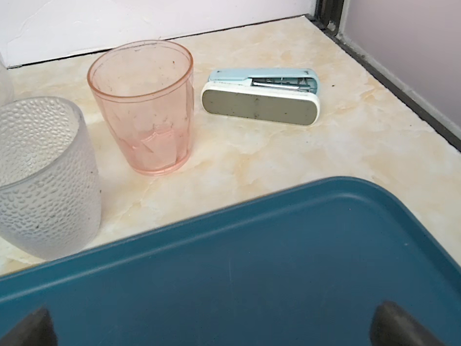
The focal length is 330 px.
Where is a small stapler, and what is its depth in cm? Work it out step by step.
Position in the image: (259, 94)
Opposite edges: (260, 68), (260, 120)
Apparent size = 120 - 68 = 52 px
Real size ≈ 4.8 cm
Distance from the camera = focal length * real size / apparent size = 330 * 4.8 / 52 = 30.5 cm
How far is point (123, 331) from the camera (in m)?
0.184
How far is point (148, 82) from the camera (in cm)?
27.5
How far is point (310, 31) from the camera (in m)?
0.435
